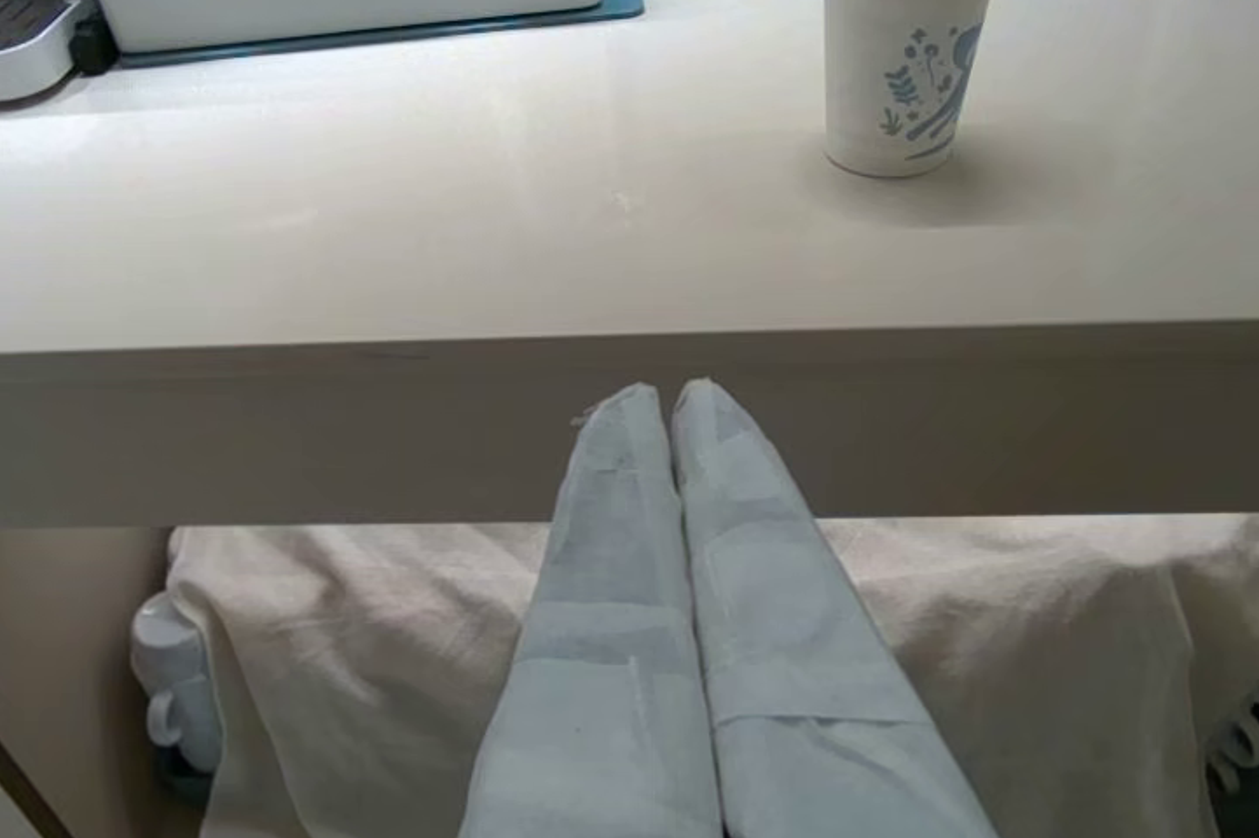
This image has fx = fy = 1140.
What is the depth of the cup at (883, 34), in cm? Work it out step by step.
True span ≈ 5.8 cm
Endpoints: (825, 34), (980, 34)
Apparent span = 980 − 825 = 155 px
Depth = focal length × true span / apparent span = 1140 × 5.8 / 155 = 42.7 cm
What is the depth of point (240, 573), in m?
0.767
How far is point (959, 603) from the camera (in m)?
0.699
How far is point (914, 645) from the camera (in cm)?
69.9
